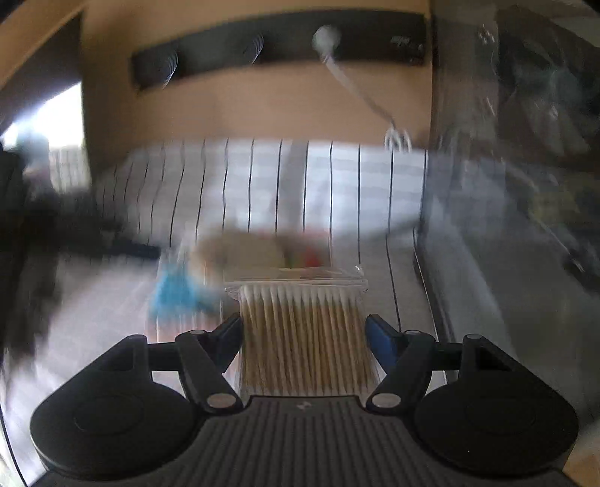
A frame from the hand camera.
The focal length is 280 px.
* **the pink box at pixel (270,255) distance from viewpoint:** 285 millimeters
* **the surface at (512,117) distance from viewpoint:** 154 millimeters
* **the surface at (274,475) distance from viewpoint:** 38 millimeters
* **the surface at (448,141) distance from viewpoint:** 286 millimeters
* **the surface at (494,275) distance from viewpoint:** 201 millimeters
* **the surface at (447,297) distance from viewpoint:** 299 millimeters
